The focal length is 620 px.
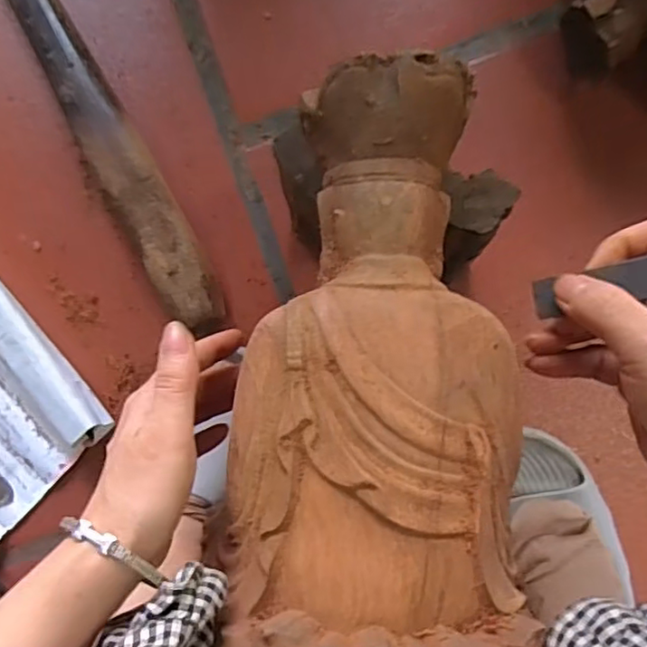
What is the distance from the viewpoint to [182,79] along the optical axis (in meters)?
0.556

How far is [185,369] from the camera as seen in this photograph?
0.301 metres

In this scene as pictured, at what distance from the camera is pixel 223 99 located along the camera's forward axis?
0.551 metres

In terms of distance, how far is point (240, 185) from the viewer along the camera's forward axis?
53.8cm

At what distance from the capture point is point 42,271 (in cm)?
52.8

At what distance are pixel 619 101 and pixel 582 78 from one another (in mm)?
34

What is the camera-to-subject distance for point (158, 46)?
56.3 cm

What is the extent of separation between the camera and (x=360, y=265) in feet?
1.019

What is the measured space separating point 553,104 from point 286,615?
1.454 feet

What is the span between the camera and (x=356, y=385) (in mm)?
288

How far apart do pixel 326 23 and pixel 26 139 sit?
273 millimetres

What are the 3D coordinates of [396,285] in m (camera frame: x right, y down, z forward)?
(0.034, -0.017, 0.304)

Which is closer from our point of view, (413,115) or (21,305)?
(413,115)

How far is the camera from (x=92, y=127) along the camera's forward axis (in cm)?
50.4

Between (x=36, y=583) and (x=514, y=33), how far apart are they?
52.5 cm

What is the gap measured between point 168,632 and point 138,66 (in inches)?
18.83

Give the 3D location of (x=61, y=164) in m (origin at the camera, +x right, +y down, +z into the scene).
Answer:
(-0.228, -0.135, 0.545)

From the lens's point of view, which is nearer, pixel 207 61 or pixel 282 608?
pixel 282 608

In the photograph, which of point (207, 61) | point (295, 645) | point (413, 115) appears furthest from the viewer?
point (207, 61)

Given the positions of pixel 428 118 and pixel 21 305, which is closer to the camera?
pixel 428 118

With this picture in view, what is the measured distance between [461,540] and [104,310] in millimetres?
363

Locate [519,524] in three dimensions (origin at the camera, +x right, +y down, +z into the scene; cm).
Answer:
(13.8, 14.3, 43.1)

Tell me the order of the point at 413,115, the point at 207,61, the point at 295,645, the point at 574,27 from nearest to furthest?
the point at 295,645 → the point at 413,115 → the point at 574,27 → the point at 207,61
